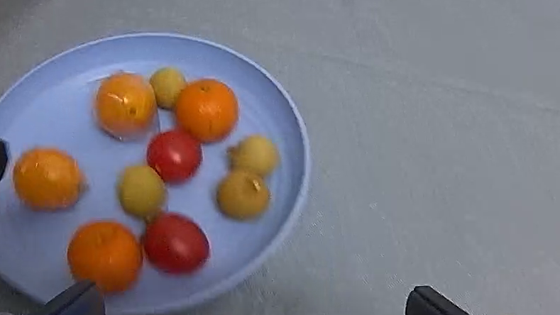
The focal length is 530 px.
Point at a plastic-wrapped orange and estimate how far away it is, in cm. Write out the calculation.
Position in the image: (125, 105)
Endpoints: (122, 72), (128, 139)
Span in pixels = sqrt((128 - 122)**2 + (139 - 72)**2) = 67 px
True span ~ 4.0 cm
Distance = focal length * true span / span in pixels = 530 * 4.0 / 67 = 31.6 cm
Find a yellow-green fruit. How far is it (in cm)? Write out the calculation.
Position in the image: (141, 189)
Endpoints: (133, 217), (150, 167)
Span in pixels = sqrt((150 - 133)**2 + (217 - 167)**2) = 53 px
True span ~ 2.9 cm
Distance = focal length * true span / span in pixels = 530 * 2.9 / 53 = 29.0 cm
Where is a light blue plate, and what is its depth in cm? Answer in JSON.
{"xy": [33, 114], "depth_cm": 31.8}
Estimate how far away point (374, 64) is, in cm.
37.4
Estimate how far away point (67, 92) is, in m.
0.332
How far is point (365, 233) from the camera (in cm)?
29.2
